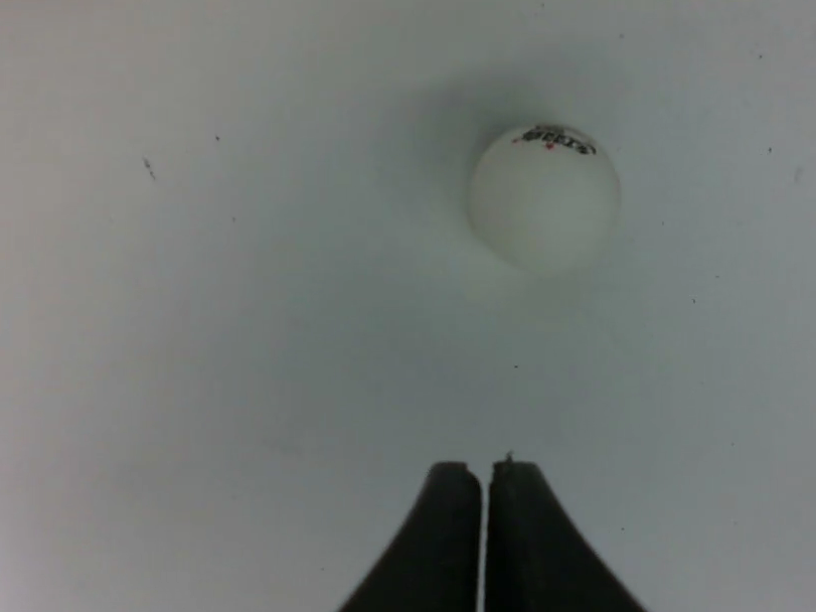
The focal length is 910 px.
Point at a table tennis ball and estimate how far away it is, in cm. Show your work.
Position in the image: (546, 182)
Opposite edges: (476, 169), (614, 226)
Apparent size = √((614 - 476)² + (226 - 169)²) = 149 px
Real size ≈ 3.9 cm
Depth = focal length · real size / apparent size = 910 · 3.9 / 149 = 23.8 cm
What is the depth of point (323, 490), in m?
0.23
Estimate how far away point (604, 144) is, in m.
0.27
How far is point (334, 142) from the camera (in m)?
0.24
